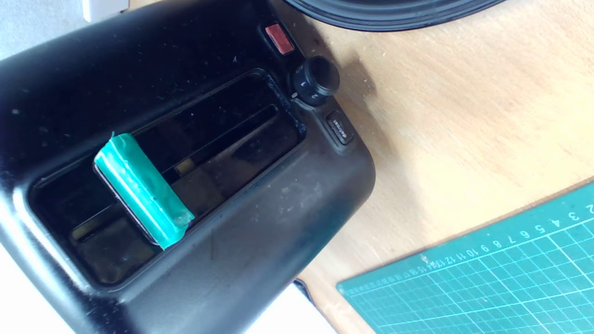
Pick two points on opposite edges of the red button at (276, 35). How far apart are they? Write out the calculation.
True span ≈ 2.3 cm
Edge pixels: (270, 25), (289, 53)
Apparent span = sqrt((289 - 270)^2 + (53 - 25)^2) = 34 px
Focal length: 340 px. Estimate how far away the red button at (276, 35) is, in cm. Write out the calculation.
Depth = focal length * true span / apparent span = 340 * 2.3 / 34 = 23.0 cm
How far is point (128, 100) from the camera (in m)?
0.185
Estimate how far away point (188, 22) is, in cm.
21.8
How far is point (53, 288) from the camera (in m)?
0.158
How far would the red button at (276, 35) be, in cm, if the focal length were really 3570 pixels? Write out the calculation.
Depth = focal length * true span / apparent span = 3570 * 2.3 / 34 = 241.5 cm
